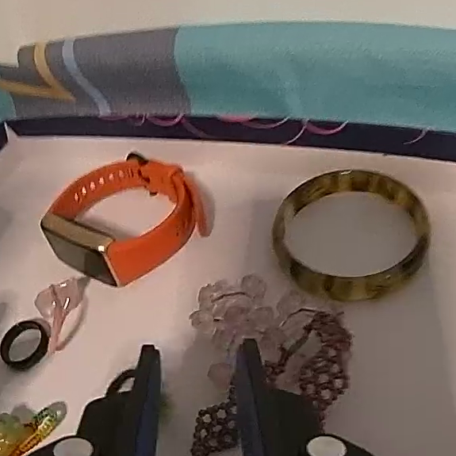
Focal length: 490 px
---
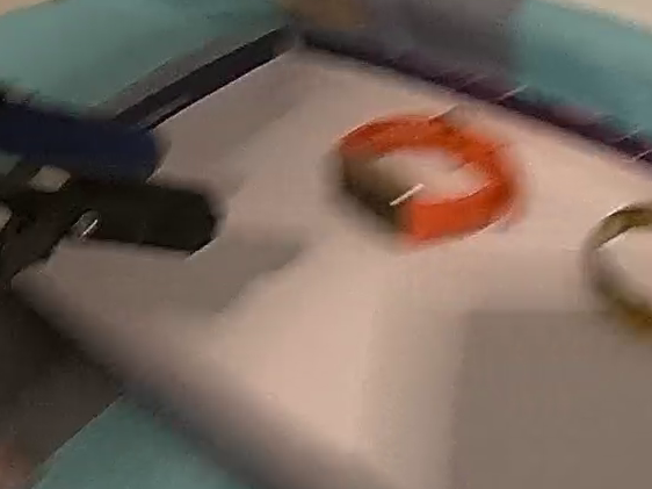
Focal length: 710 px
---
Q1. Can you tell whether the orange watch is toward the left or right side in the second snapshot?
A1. Right

